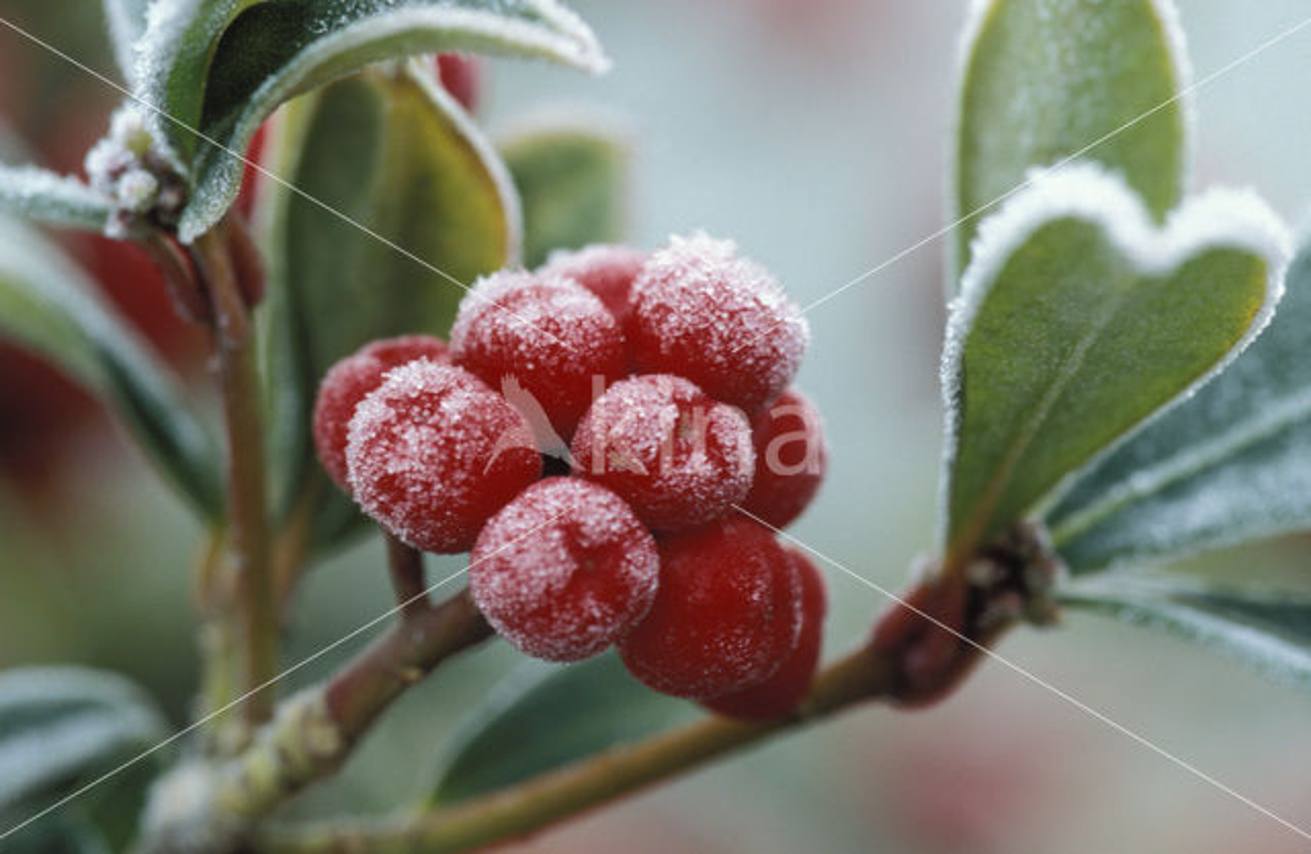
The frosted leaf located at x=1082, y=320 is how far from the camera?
About 9.2cm from the camera.
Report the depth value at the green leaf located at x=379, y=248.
Roughly 11.5cm from the viewpoint.
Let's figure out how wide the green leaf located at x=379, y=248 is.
It measures about 1.4cm.
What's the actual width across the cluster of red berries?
About 2.2cm, judging by the image.
